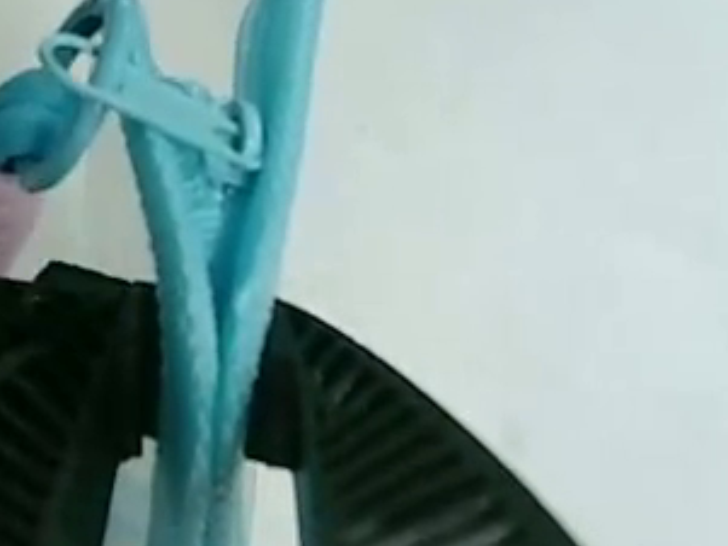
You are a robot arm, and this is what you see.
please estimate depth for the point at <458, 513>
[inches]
4.0 inches
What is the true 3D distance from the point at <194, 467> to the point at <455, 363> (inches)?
10.0 inches
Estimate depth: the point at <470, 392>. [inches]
14.8 inches
